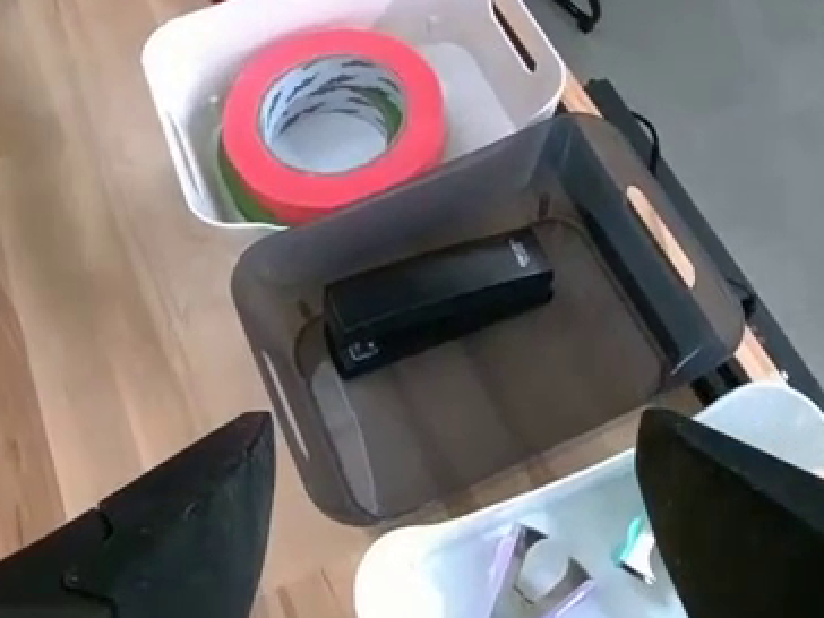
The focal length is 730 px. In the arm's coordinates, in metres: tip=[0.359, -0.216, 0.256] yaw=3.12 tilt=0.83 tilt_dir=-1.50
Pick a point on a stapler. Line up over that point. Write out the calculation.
Stapler: pixel (438, 299)
Going straight down, the gripper lands at: (472, 605)
Offset right in the picture: about -0.012 m
Offset up in the picture: about 0.134 m
Picture right, in the arm's axes = (cos(yaw), sin(yaw)) = (cos(3.12), sin(3.12)) = (-1.000, 0.022)
Picture up, in the arm's axes = (-sin(yaw), cos(yaw)) = (-0.022, -1.000)
Move = offset right * picture right + offset up * picture up = -0.012 * (-1.000, 0.022) + 0.134 * (-0.022, -1.000) = (0.009, -0.134) m
Target = tip + move = (0.359, -0.216) + (0.009, -0.134) = (0.368, -0.350) m
Distance to move = sqrt(0.009^2 + (-0.134)^2) = 0.134 m
Lined up to begin with (within 0.02 m)? 0.134 >= 0.02, so no
